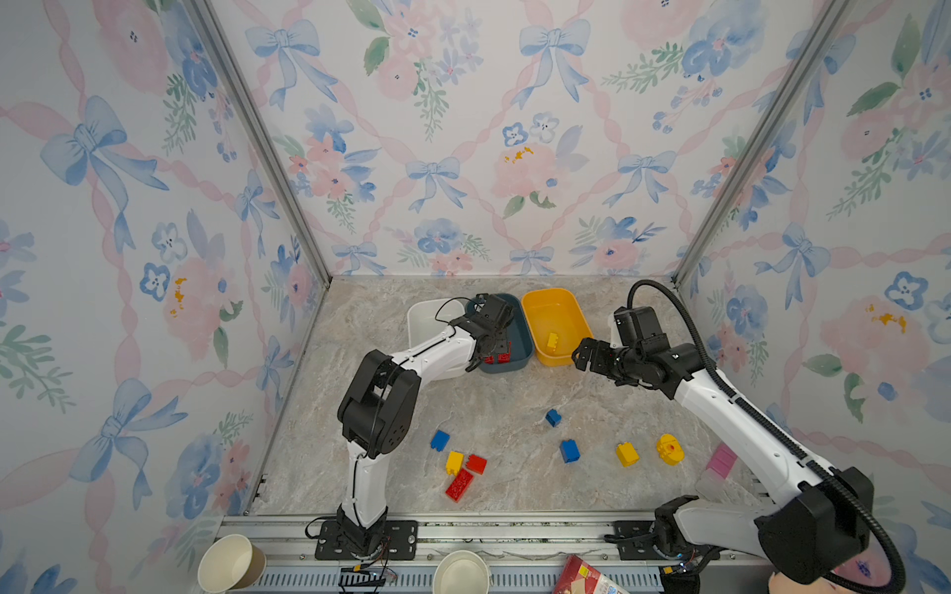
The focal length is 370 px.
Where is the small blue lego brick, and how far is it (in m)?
(552, 416), 0.898 m
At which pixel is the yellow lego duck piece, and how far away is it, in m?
(666, 444), 0.853 m
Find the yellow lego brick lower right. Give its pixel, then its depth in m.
(627, 452), 0.846 m
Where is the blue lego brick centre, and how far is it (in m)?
(569, 451), 0.853 m
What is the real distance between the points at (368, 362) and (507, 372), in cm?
53.0
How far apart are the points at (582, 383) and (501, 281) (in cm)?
43.0
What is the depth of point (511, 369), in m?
1.010
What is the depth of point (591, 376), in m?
1.005
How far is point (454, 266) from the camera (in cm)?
123.6
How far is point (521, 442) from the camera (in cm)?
88.9
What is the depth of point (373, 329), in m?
1.102
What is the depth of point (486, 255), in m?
1.208
